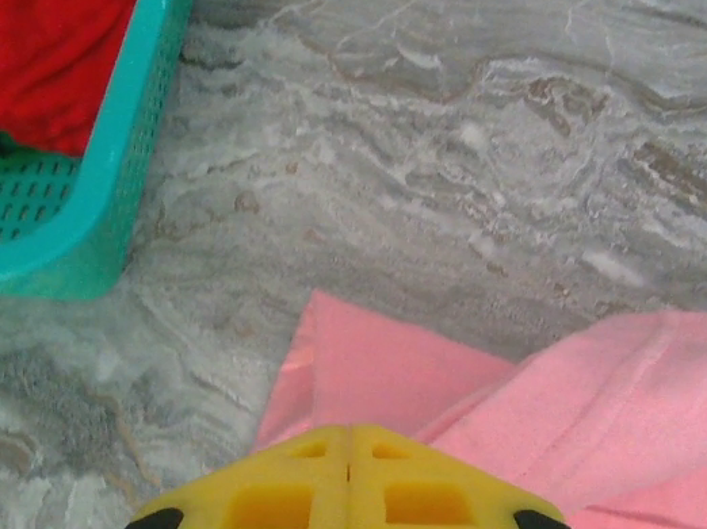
1. How far into the scene is the surface at x=447, y=326, counting from the camera?
26.4 cm
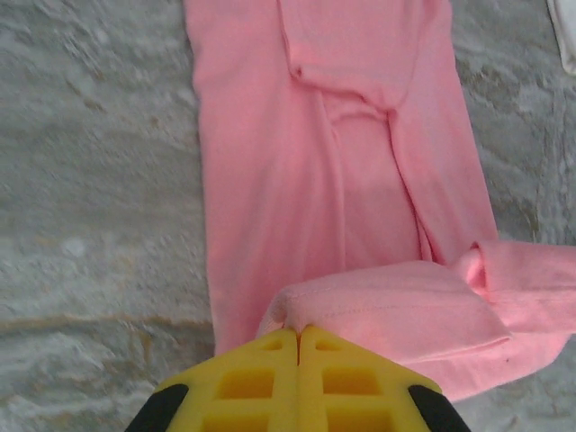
2. How far into the scene is the surface at x=166, y=215, counting from the camera?
20.5 cm
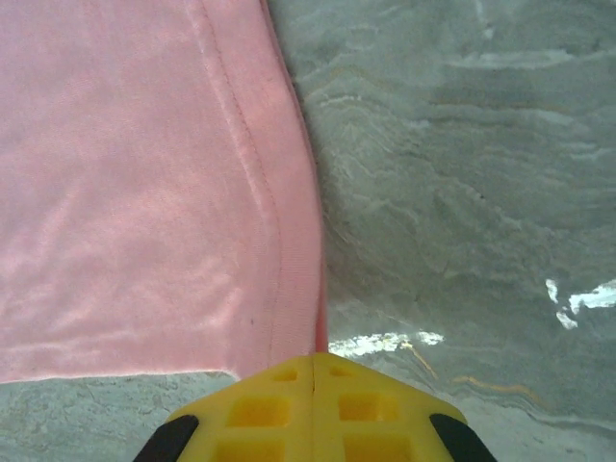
3. How far into the scene is the pink shirt near x=135, y=173, counting from the camera?
13.2 cm
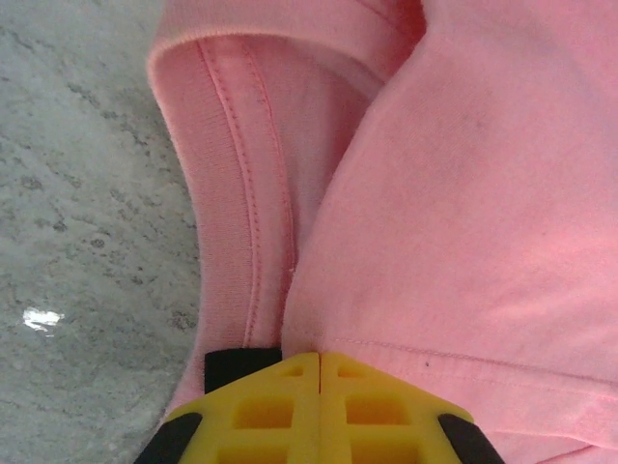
4. How far into the scene is the pink cloth near x=463, y=193, counting from the camera?
9.8 cm
